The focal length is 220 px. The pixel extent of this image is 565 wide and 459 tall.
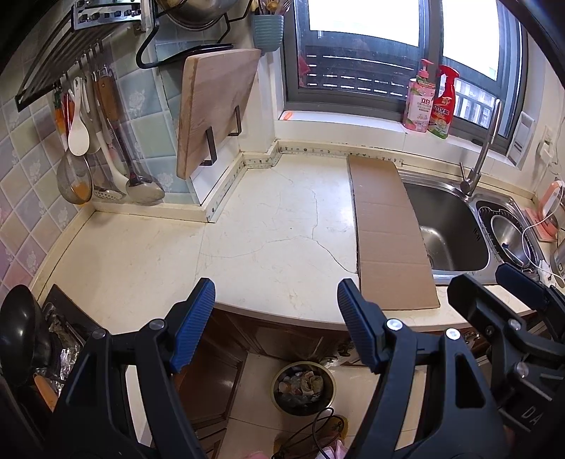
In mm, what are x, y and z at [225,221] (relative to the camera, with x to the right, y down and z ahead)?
(-126, 0, 513)

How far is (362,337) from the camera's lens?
0.080m

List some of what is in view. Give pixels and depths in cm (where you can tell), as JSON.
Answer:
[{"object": "wooden cutting board", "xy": [215, 109], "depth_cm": 35.8}, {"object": "flat brown cardboard strip", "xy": [388, 230], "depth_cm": 45.5}, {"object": "red spray bottle", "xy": [443, 102], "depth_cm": 50.6}, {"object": "pink bottle", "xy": [420, 99], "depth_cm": 52.7}, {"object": "round bin", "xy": [303, 387], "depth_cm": 76.4}, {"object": "strainer", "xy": [75, 178]}]

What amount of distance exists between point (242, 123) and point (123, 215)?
478mm

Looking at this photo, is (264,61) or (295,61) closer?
(264,61)

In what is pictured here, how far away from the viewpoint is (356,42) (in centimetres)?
55.0

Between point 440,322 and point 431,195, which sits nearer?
point 440,322

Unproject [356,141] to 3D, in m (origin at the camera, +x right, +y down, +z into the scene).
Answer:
(0.267, -0.271, 0.670)

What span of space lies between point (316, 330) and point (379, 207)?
1.089 ft

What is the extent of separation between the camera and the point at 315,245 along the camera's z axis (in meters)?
0.450

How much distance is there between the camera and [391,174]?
0.604 metres

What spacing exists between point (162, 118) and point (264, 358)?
3.413 ft

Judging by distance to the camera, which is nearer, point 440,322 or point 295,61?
point 440,322

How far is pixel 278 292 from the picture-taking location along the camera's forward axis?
1.255ft

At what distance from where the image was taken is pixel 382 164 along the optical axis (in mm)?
644

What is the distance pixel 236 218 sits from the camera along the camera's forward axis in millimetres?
519

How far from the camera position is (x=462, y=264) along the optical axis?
1.744ft

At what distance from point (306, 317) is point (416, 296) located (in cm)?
21.8
